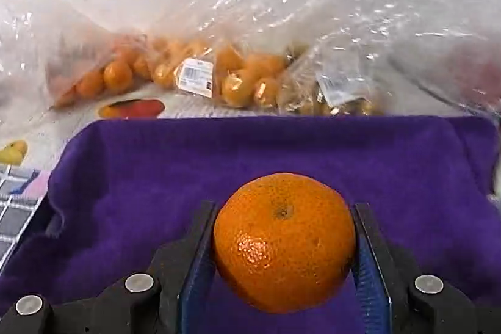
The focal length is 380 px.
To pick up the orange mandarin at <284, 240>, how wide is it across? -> Something like 39 mm.
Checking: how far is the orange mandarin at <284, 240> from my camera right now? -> 91 mm from the camera.
